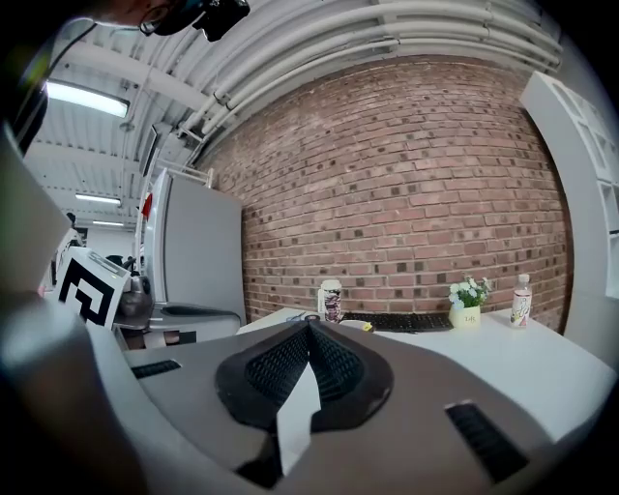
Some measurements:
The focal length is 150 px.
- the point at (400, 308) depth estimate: 56.0 centimetres
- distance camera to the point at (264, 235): 92.8 centimetres
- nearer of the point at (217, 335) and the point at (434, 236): The point at (217, 335)
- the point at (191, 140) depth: 129.2 centimetres
